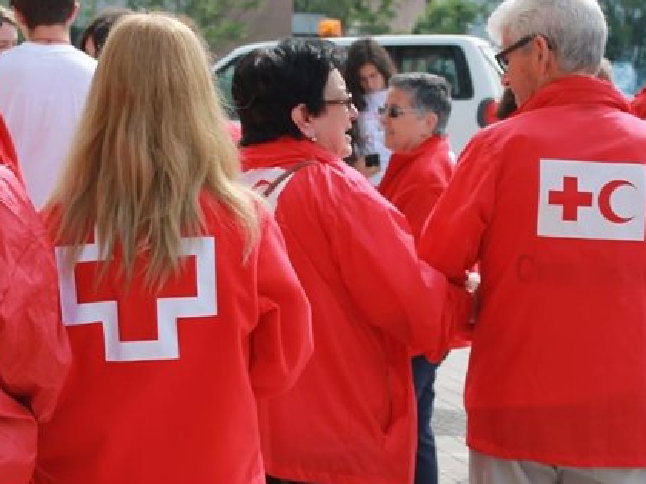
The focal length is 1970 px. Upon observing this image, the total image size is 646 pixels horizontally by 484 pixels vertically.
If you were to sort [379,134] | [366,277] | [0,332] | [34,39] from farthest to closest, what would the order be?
1. [379,134]
2. [34,39]
3. [366,277]
4. [0,332]

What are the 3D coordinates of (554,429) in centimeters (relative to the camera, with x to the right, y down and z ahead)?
(56, 46, 479)

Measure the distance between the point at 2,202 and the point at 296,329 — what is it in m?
0.75

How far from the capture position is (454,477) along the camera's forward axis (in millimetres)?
9310

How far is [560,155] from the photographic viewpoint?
477 cm

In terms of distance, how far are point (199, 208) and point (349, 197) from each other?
2.61 ft

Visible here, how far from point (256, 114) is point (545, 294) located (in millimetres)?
825

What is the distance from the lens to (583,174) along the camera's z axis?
187 inches

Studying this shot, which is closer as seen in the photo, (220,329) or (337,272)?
(220,329)

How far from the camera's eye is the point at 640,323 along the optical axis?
15.8 ft

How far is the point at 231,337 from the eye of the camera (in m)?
3.89

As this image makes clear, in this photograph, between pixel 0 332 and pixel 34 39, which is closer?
pixel 0 332

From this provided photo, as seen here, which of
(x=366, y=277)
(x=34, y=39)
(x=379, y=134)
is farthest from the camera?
(x=379, y=134)

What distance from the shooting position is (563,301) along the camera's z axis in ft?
15.7

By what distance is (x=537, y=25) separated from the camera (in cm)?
491

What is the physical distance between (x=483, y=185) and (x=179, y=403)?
124 cm

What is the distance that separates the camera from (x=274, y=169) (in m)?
4.63

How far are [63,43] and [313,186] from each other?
2122 millimetres

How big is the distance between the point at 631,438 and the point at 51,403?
169 cm

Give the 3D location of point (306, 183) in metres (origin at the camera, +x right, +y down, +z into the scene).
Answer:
(-0.04, -0.14, 4.61)

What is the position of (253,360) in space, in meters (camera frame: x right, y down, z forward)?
(-0.14, 0.24, 4.01)

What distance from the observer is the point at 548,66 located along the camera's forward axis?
16.1 feet

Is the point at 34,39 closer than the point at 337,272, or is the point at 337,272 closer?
the point at 337,272
